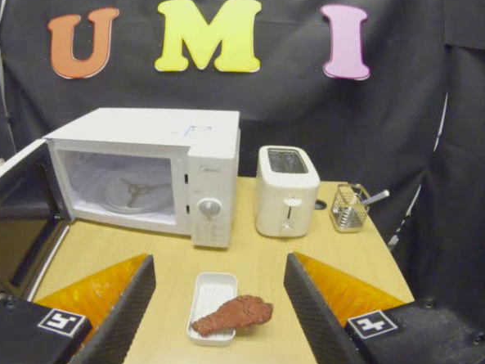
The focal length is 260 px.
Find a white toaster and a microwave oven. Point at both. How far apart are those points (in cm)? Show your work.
White toaster: at (285, 190), depth ≈ 50.1 cm
Microwave oven: at (157, 172), depth ≈ 67.9 cm
Offset in the image plane ≈ 29.2 cm
Depth offset = 67.9 − 50.1 = 17.8 cm
Straight-line distance = √(offset in the image plane² + depth offset²) = √(29.2² + 17.8²) = 34.2 cm
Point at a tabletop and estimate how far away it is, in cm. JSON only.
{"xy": [251, 348], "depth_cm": 28.8}
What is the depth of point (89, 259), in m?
0.461
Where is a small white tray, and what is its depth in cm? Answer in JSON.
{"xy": [213, 303], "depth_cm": 36.6}
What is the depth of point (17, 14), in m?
0.745
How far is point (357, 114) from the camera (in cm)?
79.9
